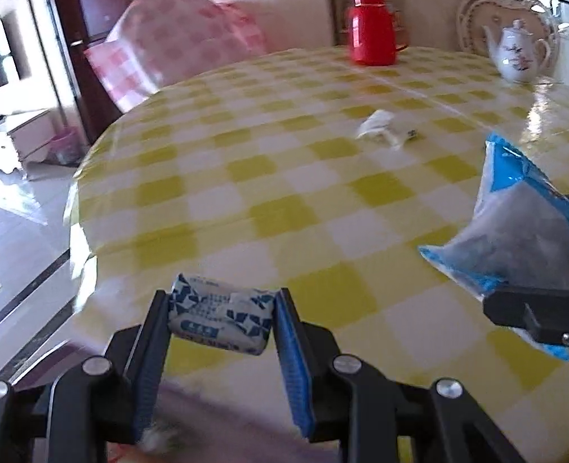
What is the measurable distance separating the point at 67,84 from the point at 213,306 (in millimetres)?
2926

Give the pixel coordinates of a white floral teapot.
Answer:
(517, 52)

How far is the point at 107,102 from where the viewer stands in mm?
2387

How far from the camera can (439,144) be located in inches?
17.69

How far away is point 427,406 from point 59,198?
2.565 m

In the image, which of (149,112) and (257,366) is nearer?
(257,366)

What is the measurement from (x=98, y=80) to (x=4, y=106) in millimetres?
1685

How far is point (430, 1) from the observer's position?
135.3cm

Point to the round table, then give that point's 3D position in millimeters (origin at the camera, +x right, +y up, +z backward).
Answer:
[281, 194], at (-3, 40, -372)

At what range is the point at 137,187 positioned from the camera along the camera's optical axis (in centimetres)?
41.3

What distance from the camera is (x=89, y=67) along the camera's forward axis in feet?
7.085

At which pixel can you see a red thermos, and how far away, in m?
[370,24], 0.797 m

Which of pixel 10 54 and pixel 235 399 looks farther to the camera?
pixel 10 54

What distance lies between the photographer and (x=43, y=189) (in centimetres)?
220.8

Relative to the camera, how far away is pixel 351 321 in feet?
0.769

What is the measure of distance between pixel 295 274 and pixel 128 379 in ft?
0.678

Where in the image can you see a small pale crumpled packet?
[385,125]

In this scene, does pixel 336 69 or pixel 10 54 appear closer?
pixel 336 69

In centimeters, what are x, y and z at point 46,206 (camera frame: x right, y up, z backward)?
(-163.7, 16.4, -200.4)

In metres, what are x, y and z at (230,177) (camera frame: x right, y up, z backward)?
(-0.064, 0.064, -0.410)

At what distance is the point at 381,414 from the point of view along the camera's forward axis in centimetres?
6.7

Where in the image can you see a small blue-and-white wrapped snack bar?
[219,314]
